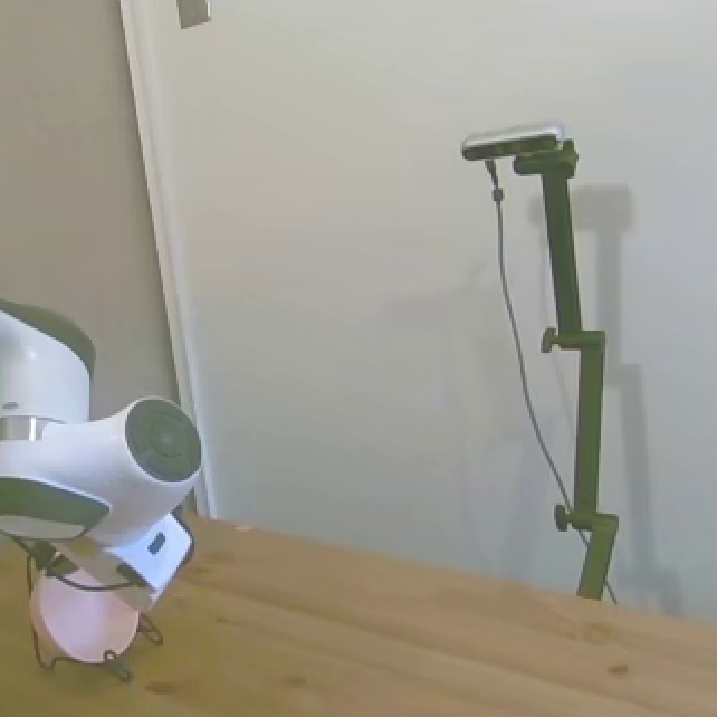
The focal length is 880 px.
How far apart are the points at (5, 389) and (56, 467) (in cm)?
7.6
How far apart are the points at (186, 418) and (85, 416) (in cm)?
8.1
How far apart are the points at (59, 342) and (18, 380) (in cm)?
4.8
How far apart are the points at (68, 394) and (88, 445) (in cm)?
5.5
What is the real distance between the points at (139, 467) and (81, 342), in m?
0.13
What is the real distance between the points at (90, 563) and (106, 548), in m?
0.09
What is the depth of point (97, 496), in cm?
65.9
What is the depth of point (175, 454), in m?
0.66
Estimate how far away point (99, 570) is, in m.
0.83
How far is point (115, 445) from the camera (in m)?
0.64
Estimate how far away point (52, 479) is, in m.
0.64
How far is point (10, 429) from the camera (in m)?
0.65
